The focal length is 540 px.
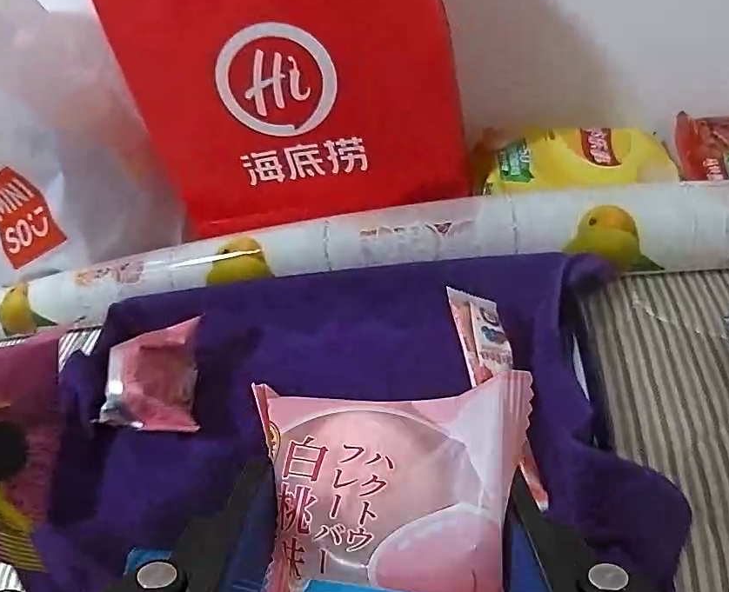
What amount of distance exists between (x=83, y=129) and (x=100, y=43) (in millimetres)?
112

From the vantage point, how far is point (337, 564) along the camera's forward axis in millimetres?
96

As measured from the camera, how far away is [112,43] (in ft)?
1.06

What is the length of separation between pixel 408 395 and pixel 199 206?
234 mm

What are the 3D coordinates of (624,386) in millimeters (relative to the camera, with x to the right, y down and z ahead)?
(149, 50, 279)

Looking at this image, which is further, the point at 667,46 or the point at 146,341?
the point at 667,46

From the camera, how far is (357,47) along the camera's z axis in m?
0.31

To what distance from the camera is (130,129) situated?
415 millimetres

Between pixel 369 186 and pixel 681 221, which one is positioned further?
pixel 369 186

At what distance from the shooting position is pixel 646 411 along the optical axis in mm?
263

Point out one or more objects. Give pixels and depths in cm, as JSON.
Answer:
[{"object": "yellow chip bag", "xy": [572, 158], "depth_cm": 38.0}, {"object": "crumpled pink wrapper", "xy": [150, 389], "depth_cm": 29.3}, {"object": "purple towel", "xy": [320, 344], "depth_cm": 35.3}, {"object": "long pink stick pack", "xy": [480, 337], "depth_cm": 27.6}, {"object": "pink peach snack packet", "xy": [393, 492], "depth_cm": 9.8}, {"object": "red paper bag", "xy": [284, 66], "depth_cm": 32.5}]

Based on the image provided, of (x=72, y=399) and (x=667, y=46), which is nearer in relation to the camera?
(x=72, y=399)

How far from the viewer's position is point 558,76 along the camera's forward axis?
42.5 centimetres

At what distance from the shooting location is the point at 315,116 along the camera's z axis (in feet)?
1.14

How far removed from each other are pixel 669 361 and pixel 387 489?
10.14 inches

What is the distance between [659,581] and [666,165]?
1.055 ft

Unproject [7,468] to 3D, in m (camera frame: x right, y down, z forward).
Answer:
(-0.125, 0.057, 0.149)

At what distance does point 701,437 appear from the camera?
9.44 inches
